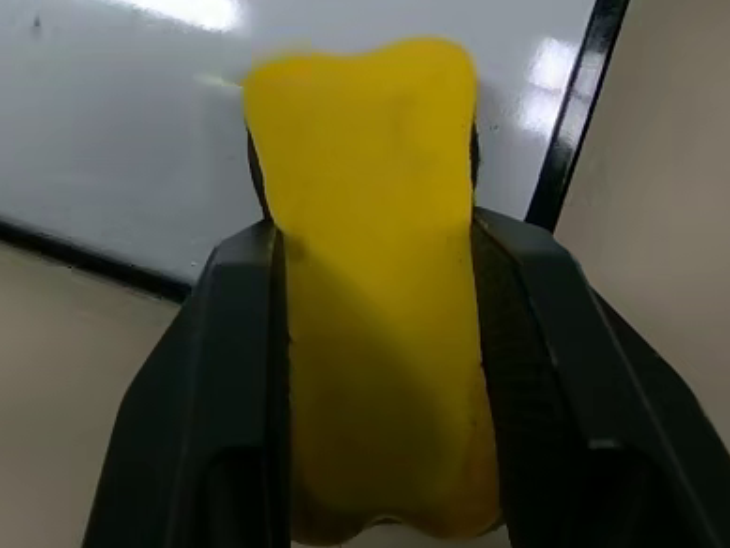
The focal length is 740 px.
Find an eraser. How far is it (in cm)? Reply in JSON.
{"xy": [376, 269], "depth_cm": 9.1}
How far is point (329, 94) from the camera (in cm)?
10.3
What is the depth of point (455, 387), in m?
0.087
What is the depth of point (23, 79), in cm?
12.3
